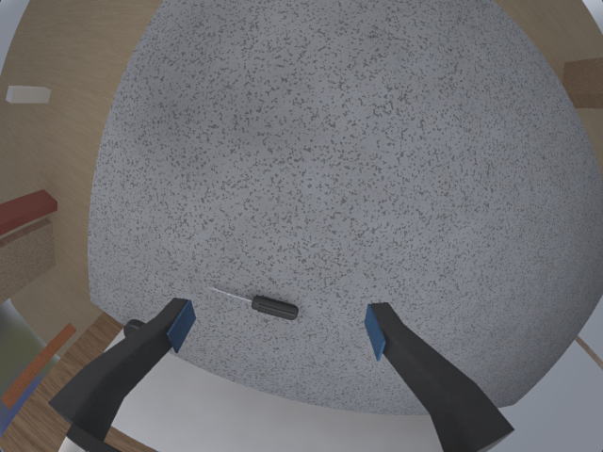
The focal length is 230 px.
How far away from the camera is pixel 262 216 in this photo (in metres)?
0.28

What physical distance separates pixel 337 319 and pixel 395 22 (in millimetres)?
420

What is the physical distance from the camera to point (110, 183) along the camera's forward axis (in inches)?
10.41

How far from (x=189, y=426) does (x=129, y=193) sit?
2.005 feet

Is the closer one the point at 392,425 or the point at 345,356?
the point at 345,356

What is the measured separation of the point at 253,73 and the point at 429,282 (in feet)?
1.20

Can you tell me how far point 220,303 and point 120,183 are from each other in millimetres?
236

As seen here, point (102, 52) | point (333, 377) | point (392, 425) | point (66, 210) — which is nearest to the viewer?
point (333, 377)

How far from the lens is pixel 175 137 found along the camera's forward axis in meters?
0.25

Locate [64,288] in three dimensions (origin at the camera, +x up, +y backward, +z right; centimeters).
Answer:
(-66.3, -149.6, -250.9)

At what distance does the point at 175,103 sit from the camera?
23.3 centimetres

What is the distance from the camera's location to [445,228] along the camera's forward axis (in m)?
0.28

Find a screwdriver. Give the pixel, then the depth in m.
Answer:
[268, 305], 0.298 m

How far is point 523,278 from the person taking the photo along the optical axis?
0.31 metres

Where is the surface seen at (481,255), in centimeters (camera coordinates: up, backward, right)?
(-4.7, -29.4, 28.7)

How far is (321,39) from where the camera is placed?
0.686 feet

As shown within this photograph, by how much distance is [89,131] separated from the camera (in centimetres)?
104.1

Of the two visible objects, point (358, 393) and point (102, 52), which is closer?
point (358, 393)
